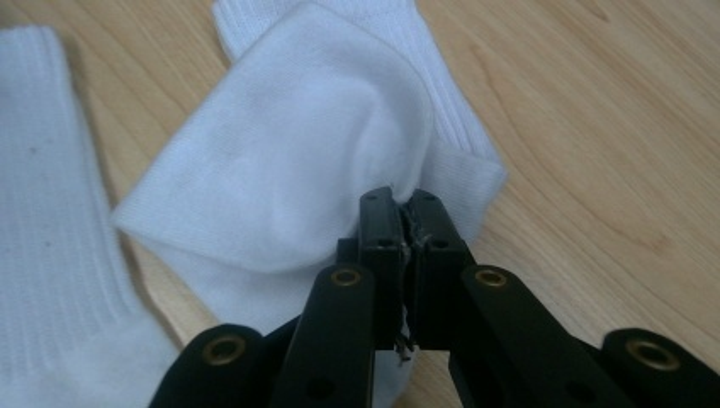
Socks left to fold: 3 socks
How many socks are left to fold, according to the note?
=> 3 socks
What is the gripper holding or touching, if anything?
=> It is touching a folded white sock and seems to be pinching it.
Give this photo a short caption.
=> White socks on a wooden surface
I'm wondering how far the crumpled white sock at [289, 160] is from the worktop at [595, 109]. Use millimetres. A rough figure will do. Format: JSON
=> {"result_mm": 119}
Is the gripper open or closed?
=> Closed, or very nearly
